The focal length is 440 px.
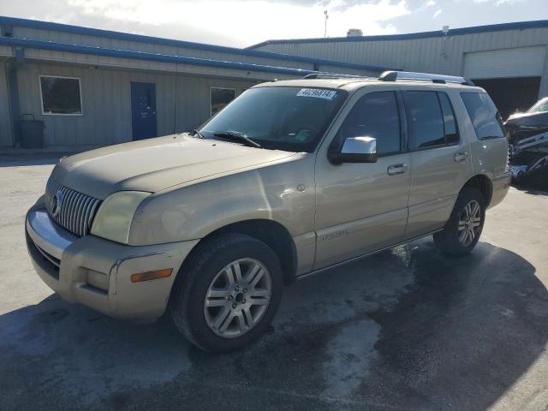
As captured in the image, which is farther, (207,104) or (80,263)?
(207,104)

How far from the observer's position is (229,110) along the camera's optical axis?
4246mm

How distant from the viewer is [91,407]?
2.44 m

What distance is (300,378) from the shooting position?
277cm

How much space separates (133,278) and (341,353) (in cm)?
150

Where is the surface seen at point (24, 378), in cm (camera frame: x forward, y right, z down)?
(265, -149, 103)

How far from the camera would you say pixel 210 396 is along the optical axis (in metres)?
2.56

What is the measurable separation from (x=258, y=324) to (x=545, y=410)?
179 centimetres

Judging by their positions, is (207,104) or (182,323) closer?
(182,323)

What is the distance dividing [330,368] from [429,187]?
6.93 ft

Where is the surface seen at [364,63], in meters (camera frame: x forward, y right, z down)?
(25.89, 5.26, -8.26)

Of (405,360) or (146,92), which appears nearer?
(405,360)

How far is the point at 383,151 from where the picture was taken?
3.74 meters

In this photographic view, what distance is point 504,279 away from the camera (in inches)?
177

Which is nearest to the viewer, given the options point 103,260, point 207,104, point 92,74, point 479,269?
point 103,260

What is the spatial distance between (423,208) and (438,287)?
0.78 metres

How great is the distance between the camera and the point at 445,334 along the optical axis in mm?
3363

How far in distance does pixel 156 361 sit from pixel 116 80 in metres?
14.2

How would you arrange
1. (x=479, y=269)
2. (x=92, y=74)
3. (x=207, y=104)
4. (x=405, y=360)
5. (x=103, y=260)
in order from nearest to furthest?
(x=103, y=260), (x=405, y=360), (x=479, y=269), (x=92, y=74), (x=207, y=104)

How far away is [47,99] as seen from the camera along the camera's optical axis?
557 inches

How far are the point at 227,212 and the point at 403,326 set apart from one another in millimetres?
1741

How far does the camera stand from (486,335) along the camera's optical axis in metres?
3.37

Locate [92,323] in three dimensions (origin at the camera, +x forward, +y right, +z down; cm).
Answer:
(332, -135, 88)
